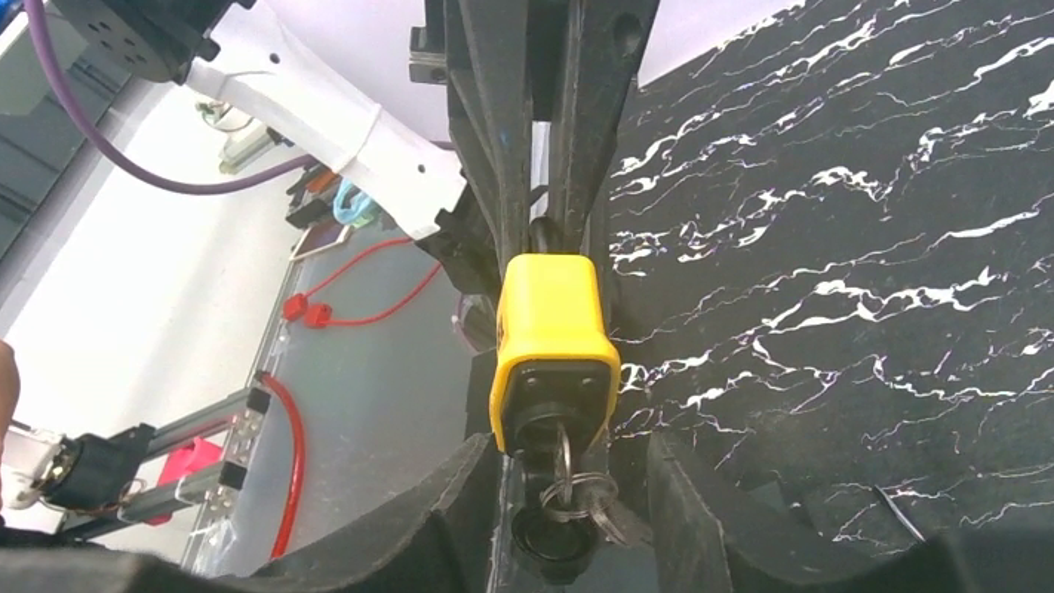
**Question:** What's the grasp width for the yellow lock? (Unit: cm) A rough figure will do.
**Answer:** The yellow lock is approximately 3 cm in width.

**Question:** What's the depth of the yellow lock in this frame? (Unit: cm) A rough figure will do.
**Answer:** Along the camera's viewing axis, the yellow lock is 15 cm out.

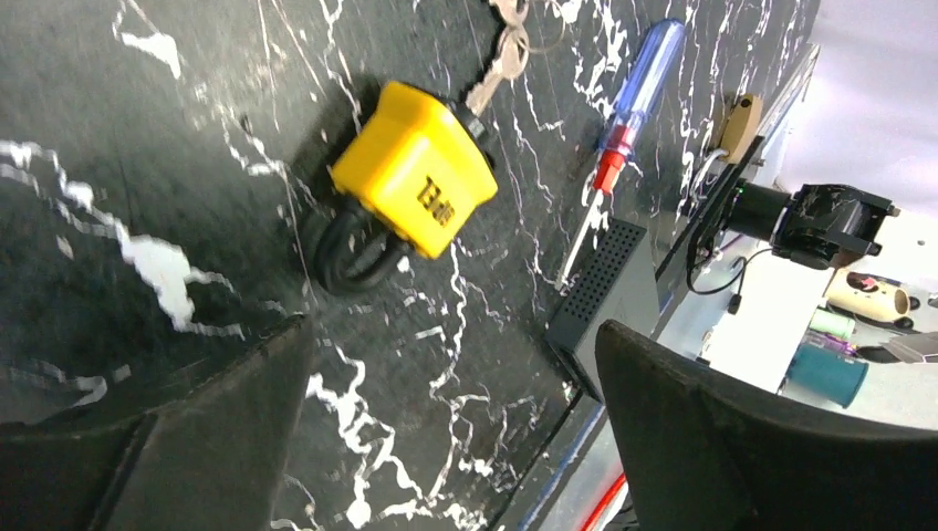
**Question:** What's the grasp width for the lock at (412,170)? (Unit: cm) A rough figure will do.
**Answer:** The lock at (412,170) is approximately 4 cm in width.

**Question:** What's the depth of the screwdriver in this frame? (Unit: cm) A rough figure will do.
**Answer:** Along the camera's viewing axis, the screwdriver is 26 cm out.

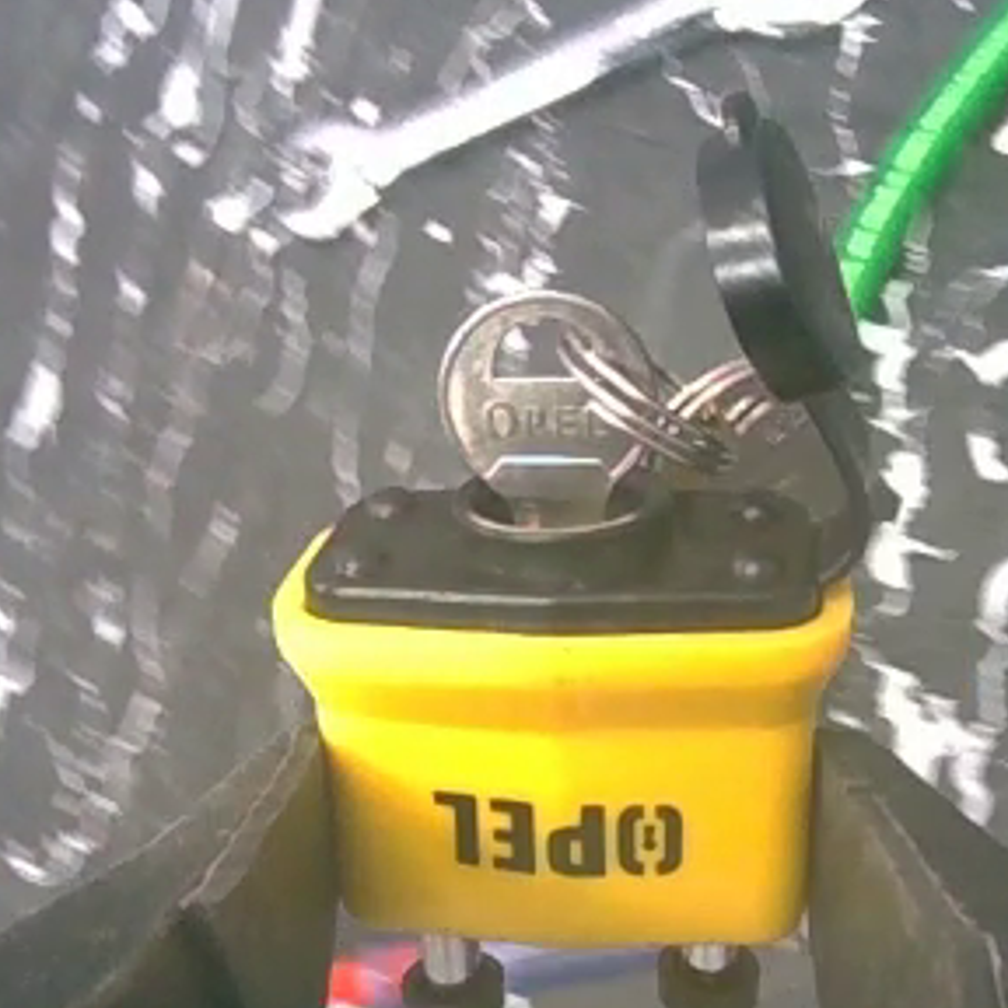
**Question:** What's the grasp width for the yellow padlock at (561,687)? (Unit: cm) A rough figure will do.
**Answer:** The yellow padlock at (561,687) is approximately 4 cm in width.

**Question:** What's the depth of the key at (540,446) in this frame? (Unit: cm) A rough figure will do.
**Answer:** Along the camera's viewing axis, the key at (540,446) is 13 cm out.

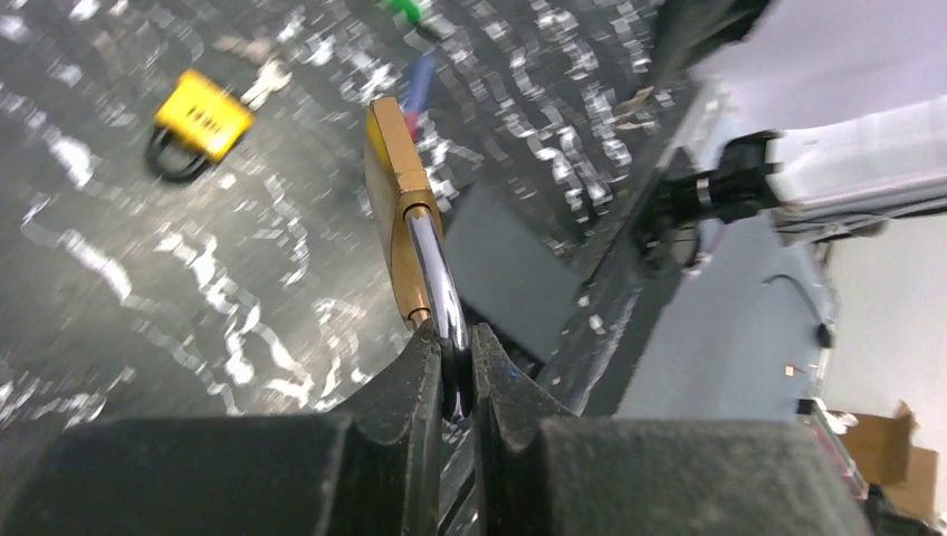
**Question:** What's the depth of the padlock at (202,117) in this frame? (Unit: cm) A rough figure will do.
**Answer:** Along the camera's viewing axis, the padlock at (202,117) is 31 cm out.

